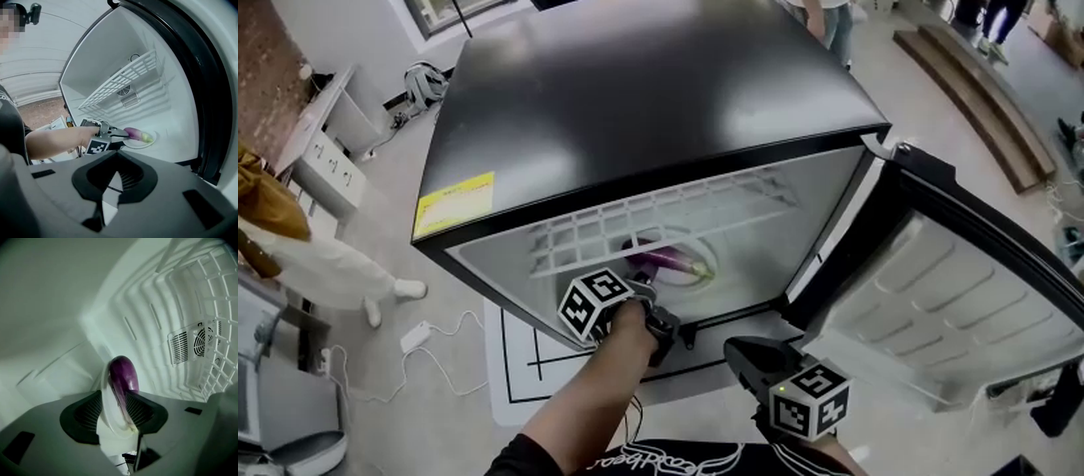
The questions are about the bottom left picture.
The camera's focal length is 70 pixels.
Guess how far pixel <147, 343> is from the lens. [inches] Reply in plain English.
From where the picture was taken, pixel <147, 343> is about 6.5 in away.
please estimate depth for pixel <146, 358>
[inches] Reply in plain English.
From the look of it, pixel <146, 358> is 7.3 in from the camera.
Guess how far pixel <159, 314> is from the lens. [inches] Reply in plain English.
Looking through the camera, pixel <159, 314> is about 5.0 in away.
